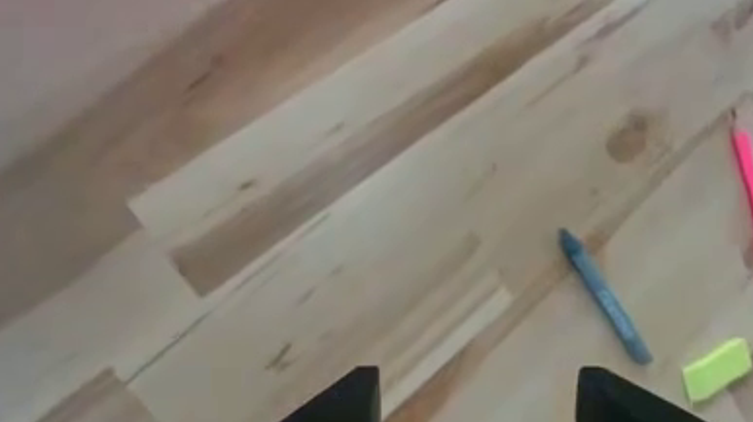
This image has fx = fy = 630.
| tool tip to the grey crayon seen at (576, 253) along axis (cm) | 20.6 |
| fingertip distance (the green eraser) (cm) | 30.2 |
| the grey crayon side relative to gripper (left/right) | right |
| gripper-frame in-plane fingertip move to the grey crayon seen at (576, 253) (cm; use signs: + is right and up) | (6.1, -3.5) |
